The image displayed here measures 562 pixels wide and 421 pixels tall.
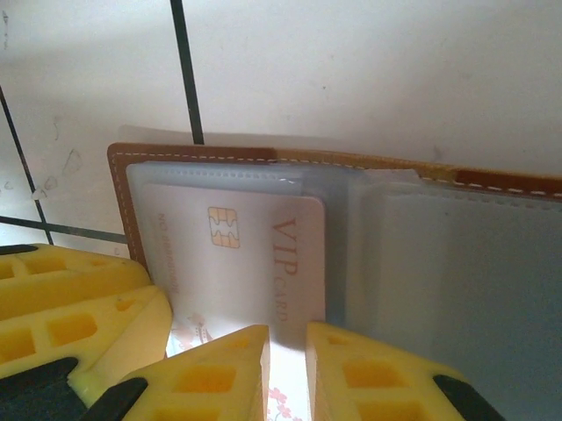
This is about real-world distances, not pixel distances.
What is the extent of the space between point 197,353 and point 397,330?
4.7 cm

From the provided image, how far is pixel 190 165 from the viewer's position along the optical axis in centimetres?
9.3

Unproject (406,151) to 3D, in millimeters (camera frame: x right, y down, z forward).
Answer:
(27, -14, 76)

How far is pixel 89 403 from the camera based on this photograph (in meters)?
0.076

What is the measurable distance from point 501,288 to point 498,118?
0.034 meters

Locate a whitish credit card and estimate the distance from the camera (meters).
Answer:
(254, 253), 0.089 meters

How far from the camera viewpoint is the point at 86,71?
0.372 feet

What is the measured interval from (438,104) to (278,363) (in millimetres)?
79

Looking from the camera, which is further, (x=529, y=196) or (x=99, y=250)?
(x=99, y=250)

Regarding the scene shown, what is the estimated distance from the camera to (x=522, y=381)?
0.075 m

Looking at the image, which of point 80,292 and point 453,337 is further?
point 80,292

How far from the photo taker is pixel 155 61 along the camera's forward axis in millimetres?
99

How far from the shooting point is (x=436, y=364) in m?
0.067

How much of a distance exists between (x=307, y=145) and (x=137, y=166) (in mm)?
50

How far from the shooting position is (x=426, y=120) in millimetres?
72

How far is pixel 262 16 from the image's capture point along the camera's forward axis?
80 mm

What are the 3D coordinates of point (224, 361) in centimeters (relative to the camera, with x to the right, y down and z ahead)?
(-1.1, 3.0, 7.0)

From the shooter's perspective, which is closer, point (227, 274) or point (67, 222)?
point (227, 274)
